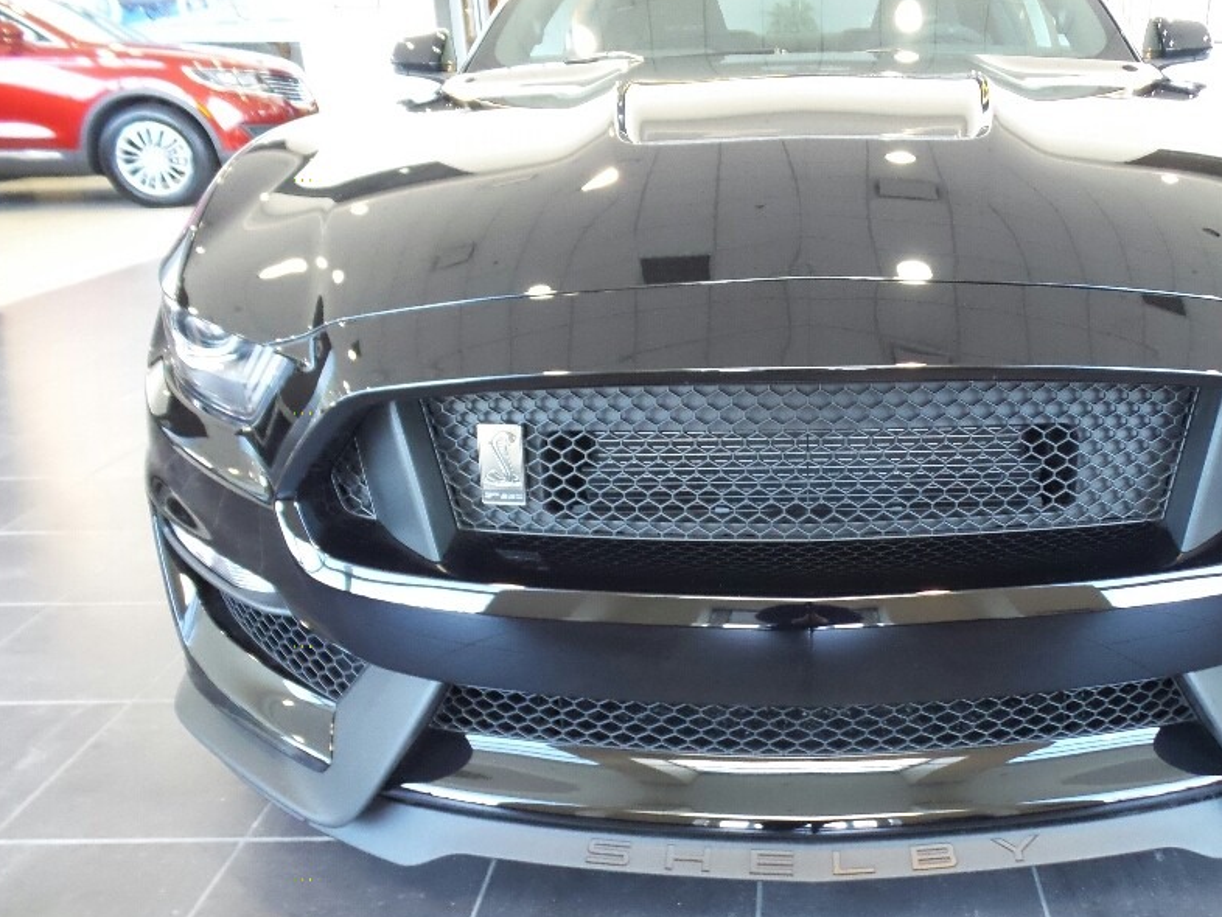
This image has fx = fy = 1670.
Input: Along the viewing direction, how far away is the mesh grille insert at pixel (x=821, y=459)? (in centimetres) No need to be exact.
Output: It's 227 centimetres away.
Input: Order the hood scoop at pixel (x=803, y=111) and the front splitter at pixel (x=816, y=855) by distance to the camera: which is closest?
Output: The front splitter, I think.
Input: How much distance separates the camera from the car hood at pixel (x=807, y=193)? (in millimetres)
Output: Roughly 2347 millimetres from the viewpoint.
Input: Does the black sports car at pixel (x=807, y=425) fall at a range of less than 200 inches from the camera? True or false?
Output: true
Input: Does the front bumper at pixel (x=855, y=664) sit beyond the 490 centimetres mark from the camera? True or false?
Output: false
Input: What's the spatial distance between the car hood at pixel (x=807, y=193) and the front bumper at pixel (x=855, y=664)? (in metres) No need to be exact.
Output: The distance is about 0.66 metres.
